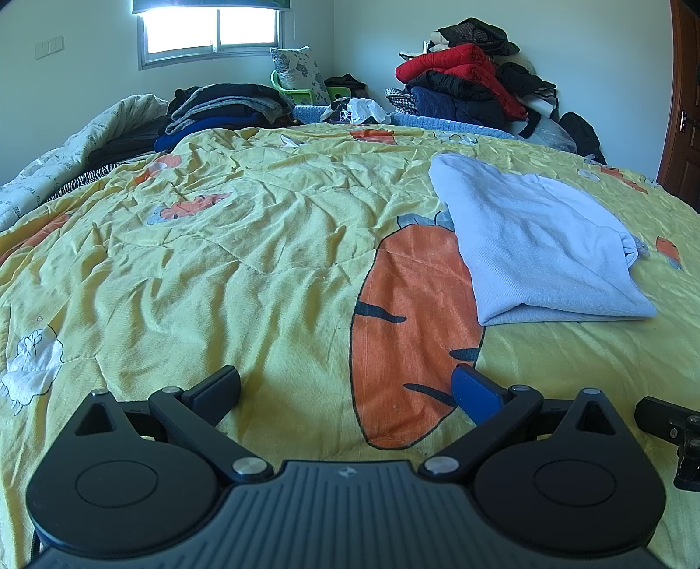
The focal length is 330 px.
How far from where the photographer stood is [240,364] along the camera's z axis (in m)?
0.154

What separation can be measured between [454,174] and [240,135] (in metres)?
0.474

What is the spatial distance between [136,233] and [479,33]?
187.1cm

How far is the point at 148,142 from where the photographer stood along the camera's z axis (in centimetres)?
66.8

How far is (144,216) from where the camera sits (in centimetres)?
29.9

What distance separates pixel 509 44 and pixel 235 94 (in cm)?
167.4

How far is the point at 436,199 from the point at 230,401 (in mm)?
281

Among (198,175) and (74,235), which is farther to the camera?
(198,175)

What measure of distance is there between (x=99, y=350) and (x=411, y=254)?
0.224 m

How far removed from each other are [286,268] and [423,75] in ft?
5.504

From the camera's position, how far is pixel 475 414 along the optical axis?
115 mm

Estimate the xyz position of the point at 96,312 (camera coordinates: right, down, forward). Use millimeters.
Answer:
(-171, 15, 176)

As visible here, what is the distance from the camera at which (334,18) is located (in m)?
2.156

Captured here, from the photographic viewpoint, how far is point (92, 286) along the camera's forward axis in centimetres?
19.7

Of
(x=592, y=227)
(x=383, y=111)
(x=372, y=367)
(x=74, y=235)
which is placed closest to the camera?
(x=372, y=367)

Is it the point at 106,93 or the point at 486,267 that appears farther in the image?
the point at 106,93

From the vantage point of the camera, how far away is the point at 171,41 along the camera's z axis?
138.2cm

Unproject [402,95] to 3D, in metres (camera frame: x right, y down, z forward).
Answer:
(0.291, -1.018, 1.471)

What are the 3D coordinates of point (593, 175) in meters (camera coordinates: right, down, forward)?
(0.516, -0.241, 0.506)

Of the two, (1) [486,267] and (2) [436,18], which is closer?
(1) [486,267]

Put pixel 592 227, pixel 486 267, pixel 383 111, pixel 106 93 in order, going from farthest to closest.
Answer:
1. pixel 106 93
2. pixel 383 111
3. pixel 592 227
4. pixel 486 267

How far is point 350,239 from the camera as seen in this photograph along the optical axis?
0.835 feet

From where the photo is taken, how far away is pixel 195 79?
163.2cm
